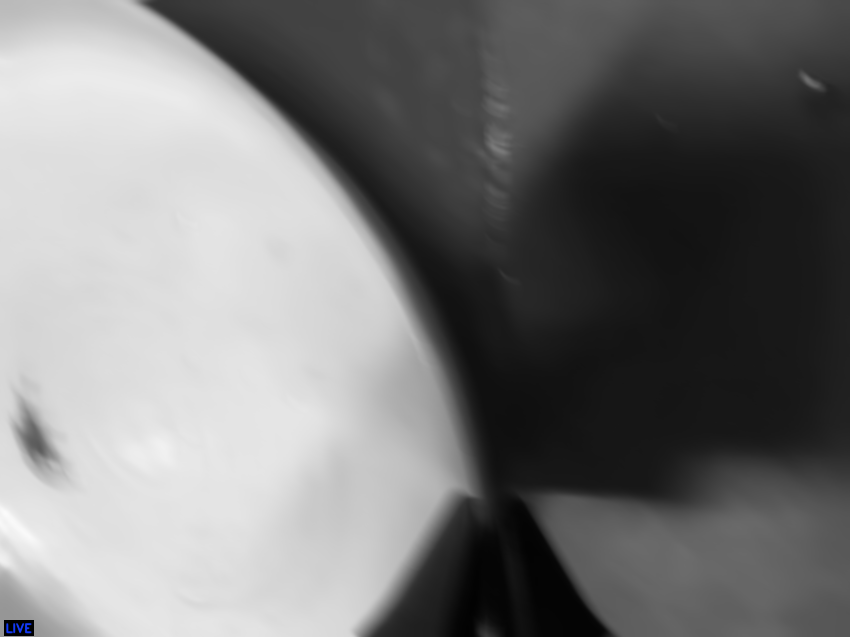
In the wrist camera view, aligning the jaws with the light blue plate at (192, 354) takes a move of 0.059m left and 0.017m up.
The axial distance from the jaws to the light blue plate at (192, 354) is 0.028m.
